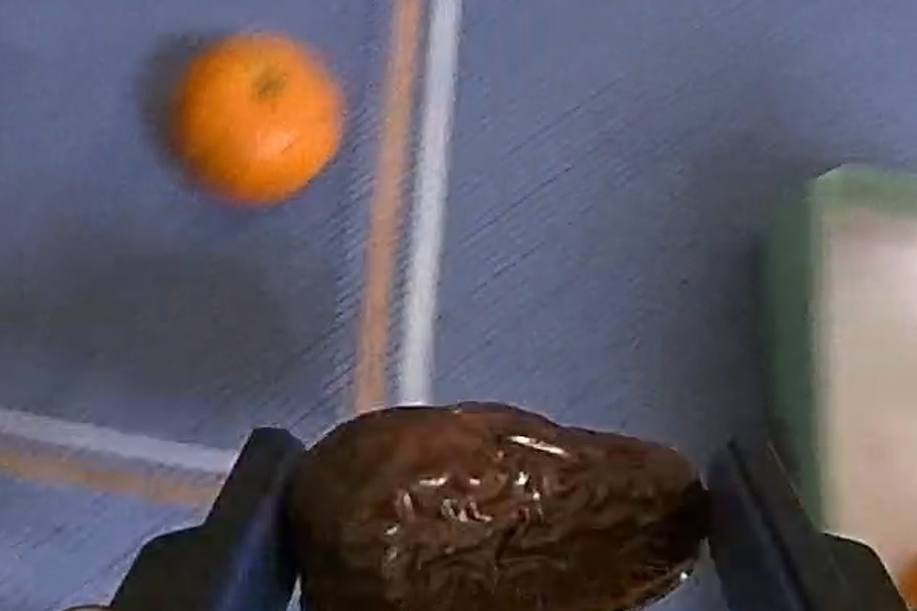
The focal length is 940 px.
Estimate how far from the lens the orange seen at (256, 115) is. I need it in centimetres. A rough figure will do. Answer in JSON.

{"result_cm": 19}

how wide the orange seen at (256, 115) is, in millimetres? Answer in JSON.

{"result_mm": 36}

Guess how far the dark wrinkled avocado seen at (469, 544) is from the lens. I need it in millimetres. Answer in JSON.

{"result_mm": 96}

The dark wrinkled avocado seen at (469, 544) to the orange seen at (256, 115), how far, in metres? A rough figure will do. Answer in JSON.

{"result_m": 0.11}

